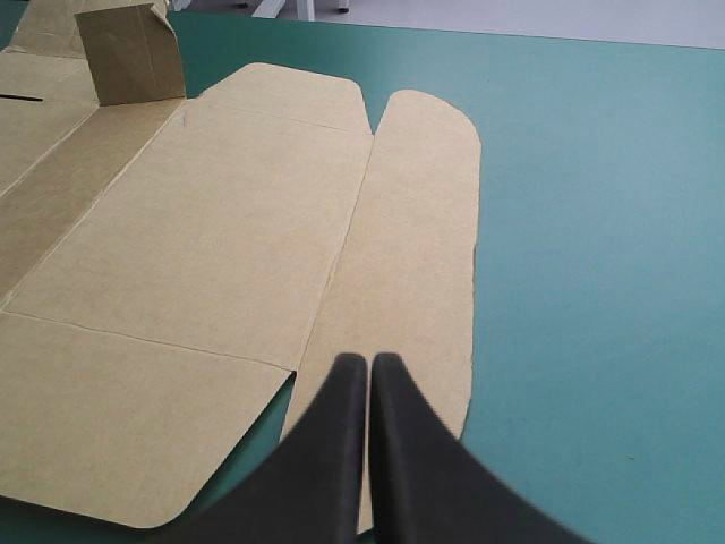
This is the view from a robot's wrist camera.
Estimate depth: the surface at <715, 230>.
[A] 0.851 m
[B] 3.471 m
[C] 1.719 m
[D] 0.421 m
Answer:
D
Estimate depth: the surface at <543, 245>.
[A] 0.132 m
[B] 0.075 m
[C] 0.232 m
[D] 0.409 m
Answer:
D
Estimate depth: the surface at <418, 126>.
[A] 2.273 m
[B] 0.535 m
[C] 1.103 m
Answer:
B
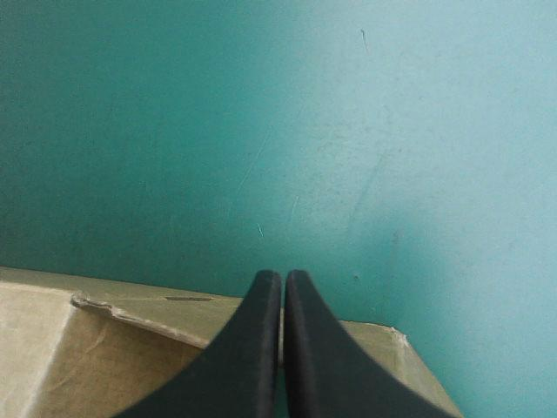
Estimate depth: the surface at <492, 146>.
[A] 0.181 m
[B] 0.624 m
[C] 0.274 m
[D] 0.413 m
Answer:
C
Estimate depth: the surface at <464, 101>.
[A] 0.170 m
[B] 0.461 m
[C] 0.760 m
[D] 0.280 m
Answer:
D
Estimate depth: the surface at <506, 347>.
[A] 0.380 m
[B] 0.263 m
Answer:
B
